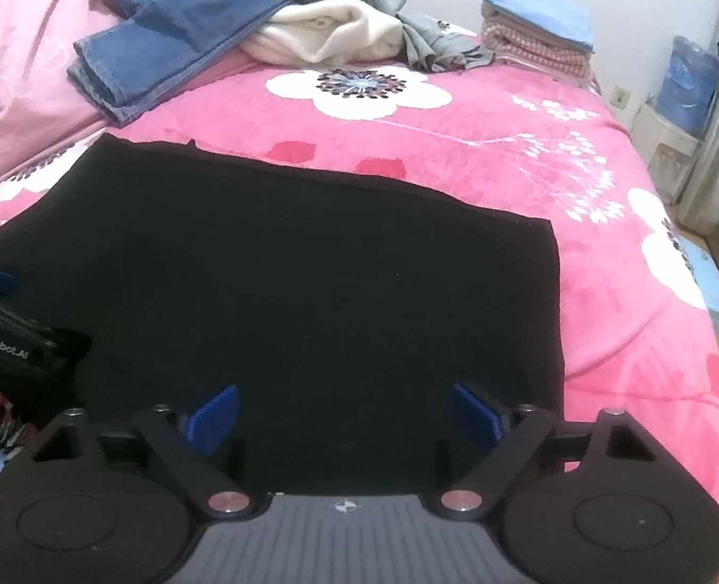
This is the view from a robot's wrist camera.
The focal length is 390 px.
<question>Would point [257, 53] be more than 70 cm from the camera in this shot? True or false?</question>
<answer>false</answer>
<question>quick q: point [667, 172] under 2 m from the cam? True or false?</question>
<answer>true</answer>
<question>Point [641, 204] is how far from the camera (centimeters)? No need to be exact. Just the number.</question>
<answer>35</answer>
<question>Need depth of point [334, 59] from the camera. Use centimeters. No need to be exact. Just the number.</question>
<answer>54</answer>
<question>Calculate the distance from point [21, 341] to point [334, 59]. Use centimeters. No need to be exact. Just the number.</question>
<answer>57</answer>
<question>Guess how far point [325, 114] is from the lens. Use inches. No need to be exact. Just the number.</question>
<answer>17</answer>
